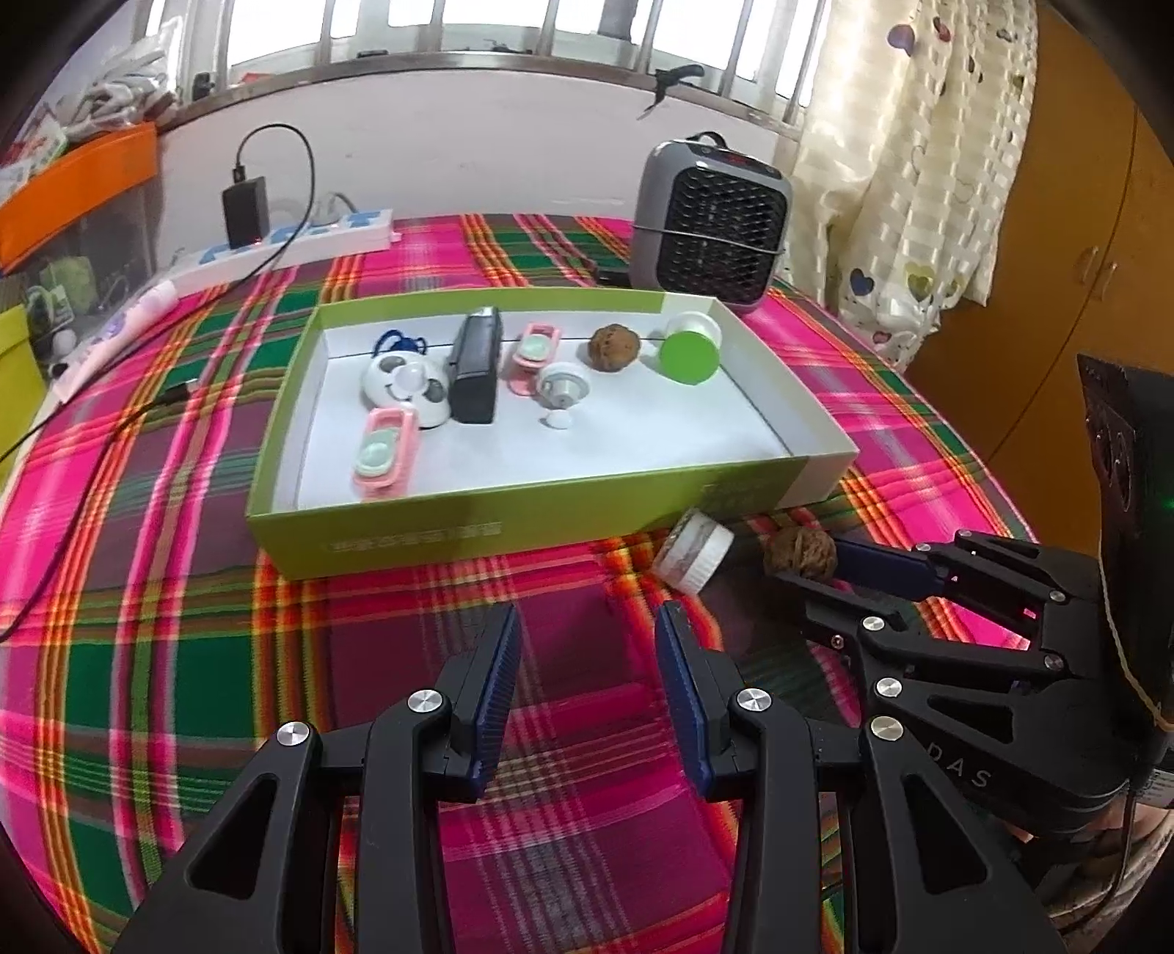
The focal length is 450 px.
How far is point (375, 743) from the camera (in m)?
0.064
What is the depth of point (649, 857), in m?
0.097
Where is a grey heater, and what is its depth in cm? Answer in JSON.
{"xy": [711, 207], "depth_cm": 25.4}
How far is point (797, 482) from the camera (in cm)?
17.7
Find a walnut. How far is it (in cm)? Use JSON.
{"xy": [613, 346], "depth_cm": 22.3}
